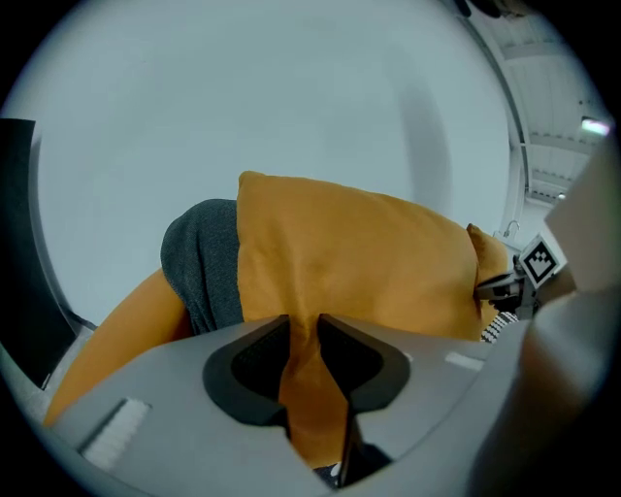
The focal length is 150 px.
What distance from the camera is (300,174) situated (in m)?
0.266

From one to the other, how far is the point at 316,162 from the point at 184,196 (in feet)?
0.870

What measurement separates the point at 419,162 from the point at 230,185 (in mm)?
482

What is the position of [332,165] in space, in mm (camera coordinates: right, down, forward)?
(47, -170, 275)

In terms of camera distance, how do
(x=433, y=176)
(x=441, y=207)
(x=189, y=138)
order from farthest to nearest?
(x=441, y=207), (x=433, y=176), (x=189, y=138)

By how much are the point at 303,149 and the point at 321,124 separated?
0.069 meters

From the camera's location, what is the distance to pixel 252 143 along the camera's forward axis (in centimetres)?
22.5

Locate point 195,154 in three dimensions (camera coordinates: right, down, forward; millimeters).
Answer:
(-210, -173, 203)

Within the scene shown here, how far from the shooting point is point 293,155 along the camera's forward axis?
0.825 ft

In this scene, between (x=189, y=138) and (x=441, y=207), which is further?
(x=441, y=207)

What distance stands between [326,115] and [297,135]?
0.080 metres

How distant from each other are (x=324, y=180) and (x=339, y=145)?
0.083 m

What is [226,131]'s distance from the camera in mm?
205

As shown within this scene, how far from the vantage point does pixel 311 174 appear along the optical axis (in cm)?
27.1

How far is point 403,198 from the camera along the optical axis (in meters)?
0.343

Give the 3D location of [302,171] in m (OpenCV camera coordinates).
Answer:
(-0.013, -0.149, 0.265)

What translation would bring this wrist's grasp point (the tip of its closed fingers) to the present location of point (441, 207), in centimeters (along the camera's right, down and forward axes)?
(45.4, -19.6, 28.8)

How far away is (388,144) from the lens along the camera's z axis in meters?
0.286

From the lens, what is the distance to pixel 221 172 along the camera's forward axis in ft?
0.748

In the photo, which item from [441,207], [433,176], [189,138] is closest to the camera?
[189,138]

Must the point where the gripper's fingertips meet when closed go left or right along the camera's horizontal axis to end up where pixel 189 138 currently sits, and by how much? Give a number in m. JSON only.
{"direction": "left", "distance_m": 0.231}

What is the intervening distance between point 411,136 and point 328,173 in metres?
0.283

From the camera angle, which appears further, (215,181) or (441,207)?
(441,207)

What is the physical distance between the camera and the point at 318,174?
10.81 inches

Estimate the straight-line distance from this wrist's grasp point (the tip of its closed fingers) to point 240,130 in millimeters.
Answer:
317

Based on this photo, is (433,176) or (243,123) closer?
(243,123)
